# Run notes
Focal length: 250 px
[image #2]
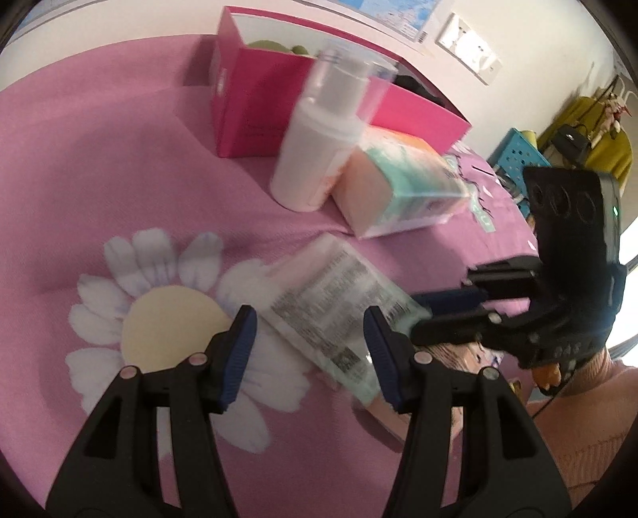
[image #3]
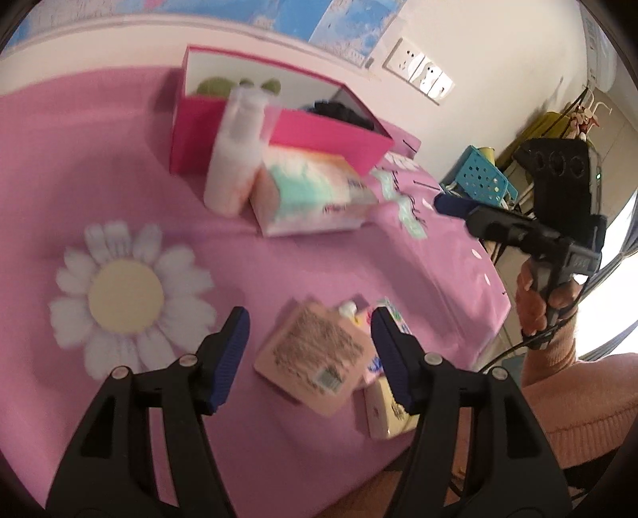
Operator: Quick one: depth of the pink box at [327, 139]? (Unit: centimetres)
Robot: 25.8 cm.
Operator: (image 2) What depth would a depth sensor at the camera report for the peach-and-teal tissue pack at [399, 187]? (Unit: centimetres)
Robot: 13.9 cm.
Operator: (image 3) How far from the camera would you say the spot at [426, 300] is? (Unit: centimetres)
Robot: 28.4 cm.
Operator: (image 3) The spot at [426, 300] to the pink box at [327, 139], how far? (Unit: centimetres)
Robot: 23.0 cm.
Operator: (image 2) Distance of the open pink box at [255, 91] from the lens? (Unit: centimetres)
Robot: 13.1 cm.
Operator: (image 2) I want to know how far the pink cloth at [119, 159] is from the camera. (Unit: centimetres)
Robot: 13.7 cm.
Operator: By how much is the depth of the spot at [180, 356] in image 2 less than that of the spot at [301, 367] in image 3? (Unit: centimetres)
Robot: 5.1 cm.
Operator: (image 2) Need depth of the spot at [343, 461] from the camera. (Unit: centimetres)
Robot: 9.6 cm.
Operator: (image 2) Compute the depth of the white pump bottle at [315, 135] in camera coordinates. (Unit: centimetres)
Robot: 12.4 cm.
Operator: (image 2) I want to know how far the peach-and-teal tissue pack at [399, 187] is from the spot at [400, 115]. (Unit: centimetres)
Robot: 9.9 cm.
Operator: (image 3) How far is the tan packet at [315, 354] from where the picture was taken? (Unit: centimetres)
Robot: 15.7 cm.
